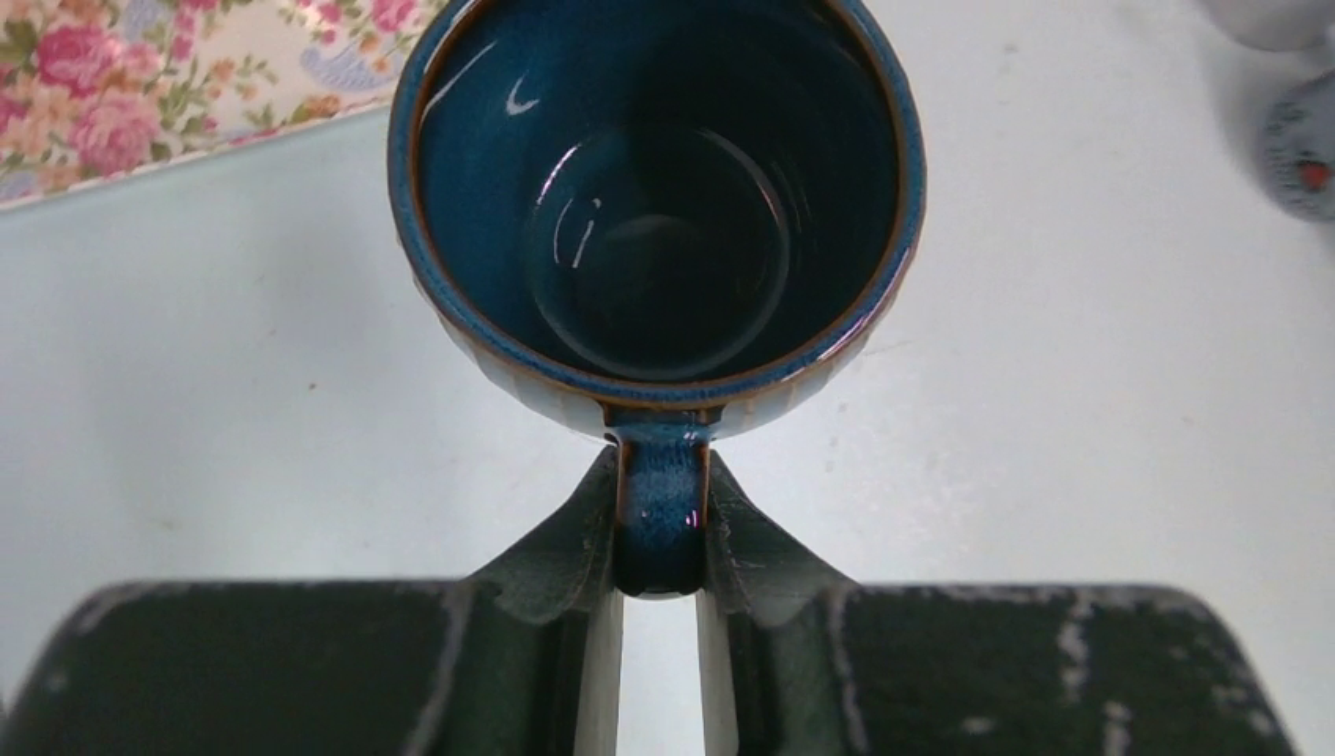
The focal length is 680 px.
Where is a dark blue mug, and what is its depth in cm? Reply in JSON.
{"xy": [655, 150], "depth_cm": 14.3}
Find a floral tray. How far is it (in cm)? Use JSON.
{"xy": [145, 82], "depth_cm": 27.2}
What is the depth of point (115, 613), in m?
0.034
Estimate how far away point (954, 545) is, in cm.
30.1
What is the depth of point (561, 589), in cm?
7.5
